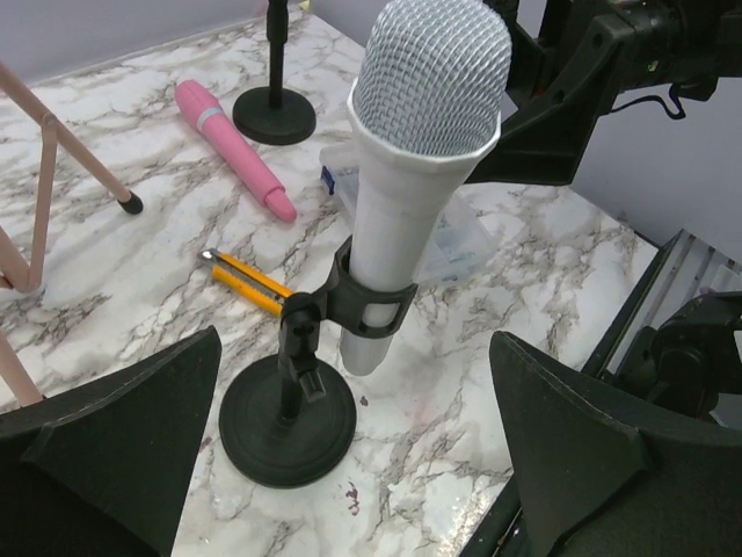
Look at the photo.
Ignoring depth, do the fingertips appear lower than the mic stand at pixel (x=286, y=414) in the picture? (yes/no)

No.

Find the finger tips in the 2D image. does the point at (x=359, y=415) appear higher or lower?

Lower.

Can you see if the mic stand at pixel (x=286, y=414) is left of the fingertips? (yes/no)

Yes.

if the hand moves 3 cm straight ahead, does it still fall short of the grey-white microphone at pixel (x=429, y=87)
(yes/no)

Yes.

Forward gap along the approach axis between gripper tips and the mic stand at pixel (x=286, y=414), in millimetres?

75

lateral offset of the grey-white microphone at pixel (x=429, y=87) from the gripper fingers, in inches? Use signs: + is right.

0.9

